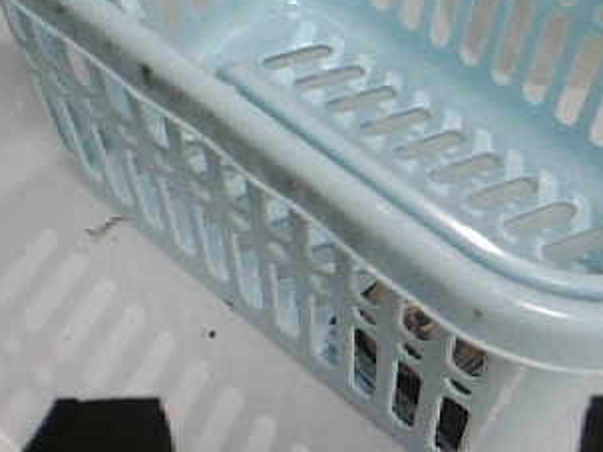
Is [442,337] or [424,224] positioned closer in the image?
[424,224]

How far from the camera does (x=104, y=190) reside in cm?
44.3

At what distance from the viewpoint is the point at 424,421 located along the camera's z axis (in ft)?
1.150

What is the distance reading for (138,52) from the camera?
0.855 ft

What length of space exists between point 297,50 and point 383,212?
0.295 m

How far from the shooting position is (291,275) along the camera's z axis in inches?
13.65

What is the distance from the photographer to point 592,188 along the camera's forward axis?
459mm

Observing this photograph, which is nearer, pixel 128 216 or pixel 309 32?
pixel 128 216

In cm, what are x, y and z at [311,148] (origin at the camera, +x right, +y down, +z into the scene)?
(0.2, -1.9, 24.1)

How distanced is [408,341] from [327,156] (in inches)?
3.64

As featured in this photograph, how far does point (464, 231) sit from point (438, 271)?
0.46 inches

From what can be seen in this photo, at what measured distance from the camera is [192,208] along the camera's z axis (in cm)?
37.1

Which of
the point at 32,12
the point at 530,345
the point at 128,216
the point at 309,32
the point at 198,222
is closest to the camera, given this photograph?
the point at 530,345

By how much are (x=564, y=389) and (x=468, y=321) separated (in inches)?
3.61

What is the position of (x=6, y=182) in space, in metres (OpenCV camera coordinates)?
(-0.137, -0.021, 0.468)

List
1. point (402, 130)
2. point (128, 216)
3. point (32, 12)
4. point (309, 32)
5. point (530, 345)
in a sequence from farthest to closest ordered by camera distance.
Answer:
point (309, 32) → point (402, 130) → point (128, 216) → point (32, 12) → point (530, 345)

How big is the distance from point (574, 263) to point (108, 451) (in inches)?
14.49

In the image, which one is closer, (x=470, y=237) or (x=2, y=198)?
(x=470, y=237)

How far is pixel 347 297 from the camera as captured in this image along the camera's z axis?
1.061 feet

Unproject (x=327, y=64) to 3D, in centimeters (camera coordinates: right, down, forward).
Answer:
(1.3, -8.4, 50.7)

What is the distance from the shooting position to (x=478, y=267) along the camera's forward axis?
22.2 centimetres

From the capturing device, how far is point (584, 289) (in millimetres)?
219

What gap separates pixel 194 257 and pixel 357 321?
10.7cm
